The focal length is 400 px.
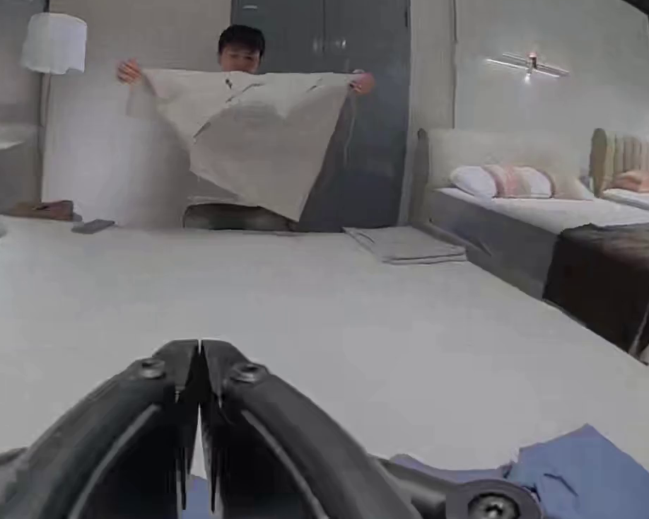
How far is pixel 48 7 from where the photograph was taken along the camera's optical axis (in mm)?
1919

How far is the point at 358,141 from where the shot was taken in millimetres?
2976

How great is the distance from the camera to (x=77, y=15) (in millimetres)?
2015

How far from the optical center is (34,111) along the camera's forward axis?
202.8cm

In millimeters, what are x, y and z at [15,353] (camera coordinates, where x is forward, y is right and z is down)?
(472, -441, 168)

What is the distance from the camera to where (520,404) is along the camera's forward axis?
563 mm

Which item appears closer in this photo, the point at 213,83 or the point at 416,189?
the point at 213,83

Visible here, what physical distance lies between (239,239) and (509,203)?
2.000 meters

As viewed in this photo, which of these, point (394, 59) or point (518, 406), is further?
point (394, 59)

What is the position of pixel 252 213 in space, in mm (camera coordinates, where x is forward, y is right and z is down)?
(1572, -286, -180)

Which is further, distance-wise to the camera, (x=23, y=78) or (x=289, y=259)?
(x=23, y=78)

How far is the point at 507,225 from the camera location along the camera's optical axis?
87.51 inches

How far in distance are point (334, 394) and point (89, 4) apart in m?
2.892

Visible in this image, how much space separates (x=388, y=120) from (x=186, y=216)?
6.615 ft

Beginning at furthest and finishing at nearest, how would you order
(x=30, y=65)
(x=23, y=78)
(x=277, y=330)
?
(x=23, y=78) → (x=30, y=65) → (x=277, y=330)

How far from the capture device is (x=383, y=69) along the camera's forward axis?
9.384 feet

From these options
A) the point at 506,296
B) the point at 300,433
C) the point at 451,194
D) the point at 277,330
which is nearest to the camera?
the point at 300,433

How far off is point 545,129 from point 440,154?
55.97 inches

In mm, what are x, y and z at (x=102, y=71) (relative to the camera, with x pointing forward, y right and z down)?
(2197, -1466, -1260)

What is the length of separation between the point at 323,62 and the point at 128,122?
4.863 feet

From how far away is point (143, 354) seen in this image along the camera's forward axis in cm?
56.8

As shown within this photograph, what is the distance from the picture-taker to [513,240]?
85.89 inches

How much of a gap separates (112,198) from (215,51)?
1.276 meters
